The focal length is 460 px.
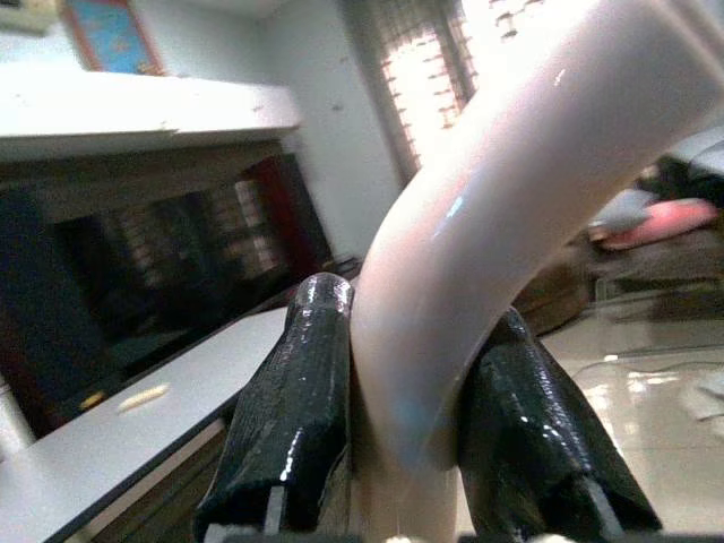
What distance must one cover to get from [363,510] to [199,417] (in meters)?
0.906

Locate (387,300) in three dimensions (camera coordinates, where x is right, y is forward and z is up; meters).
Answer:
(0.003, 0.064, -0.005)

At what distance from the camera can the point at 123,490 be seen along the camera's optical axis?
0.768 metres

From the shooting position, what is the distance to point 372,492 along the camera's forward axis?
74 mm

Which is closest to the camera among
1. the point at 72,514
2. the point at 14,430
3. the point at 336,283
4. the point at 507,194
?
the point at 507,194

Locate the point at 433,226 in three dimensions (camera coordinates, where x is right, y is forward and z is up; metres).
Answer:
(0.009, 0.061, 0.005)

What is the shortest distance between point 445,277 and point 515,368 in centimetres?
1.6

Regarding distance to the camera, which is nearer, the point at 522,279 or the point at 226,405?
the point at 522,279

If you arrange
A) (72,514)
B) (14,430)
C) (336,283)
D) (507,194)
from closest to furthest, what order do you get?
1. (507,194)
2. (336,283)
3. (72,514)
4. (14,430)

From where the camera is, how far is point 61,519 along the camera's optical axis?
0.717m

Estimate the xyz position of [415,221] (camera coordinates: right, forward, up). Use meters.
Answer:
(0.007, 0.063, 0.006)

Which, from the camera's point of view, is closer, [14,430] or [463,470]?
[463,470]

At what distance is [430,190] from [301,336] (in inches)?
1.14

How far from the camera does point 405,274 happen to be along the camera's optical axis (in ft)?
0.204

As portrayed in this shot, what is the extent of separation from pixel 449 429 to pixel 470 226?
31 millimetres

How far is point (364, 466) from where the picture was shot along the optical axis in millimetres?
72

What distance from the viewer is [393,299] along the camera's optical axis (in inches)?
2.50

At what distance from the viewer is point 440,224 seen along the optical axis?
0.060 m

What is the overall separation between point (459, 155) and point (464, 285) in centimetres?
1.7

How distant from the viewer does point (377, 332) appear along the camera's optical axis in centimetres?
6.5

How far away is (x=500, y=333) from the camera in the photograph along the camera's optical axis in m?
0.067

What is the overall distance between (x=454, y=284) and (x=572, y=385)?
0.023 m

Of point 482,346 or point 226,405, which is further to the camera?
point 226,405
